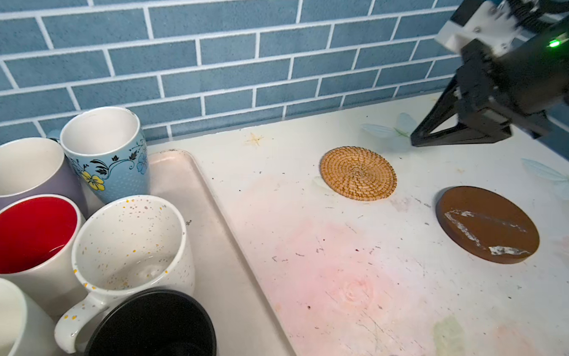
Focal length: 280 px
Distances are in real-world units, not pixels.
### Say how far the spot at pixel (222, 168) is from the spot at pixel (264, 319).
approx. 21.8 centimetres

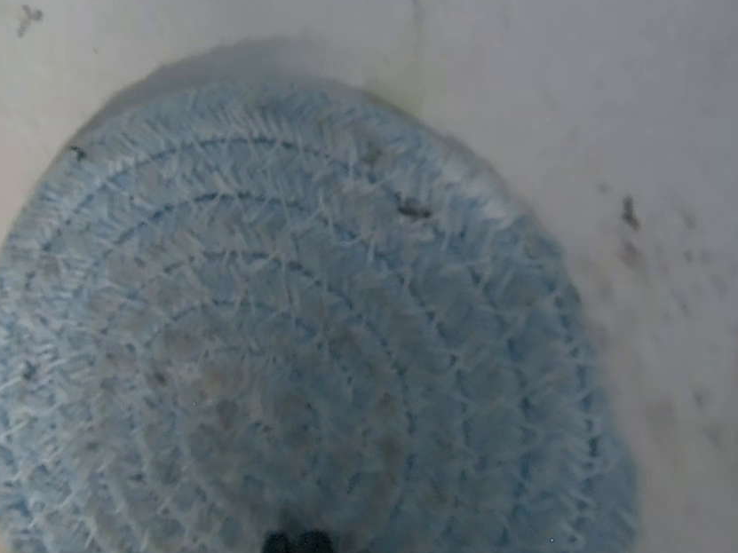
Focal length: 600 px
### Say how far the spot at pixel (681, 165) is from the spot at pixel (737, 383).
approx. 3.0 centimetres

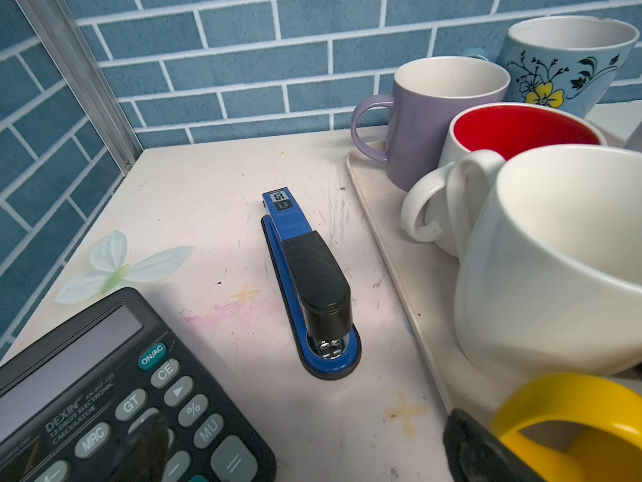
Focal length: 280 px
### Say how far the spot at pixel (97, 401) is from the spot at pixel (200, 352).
approx. 6.2 centimetres

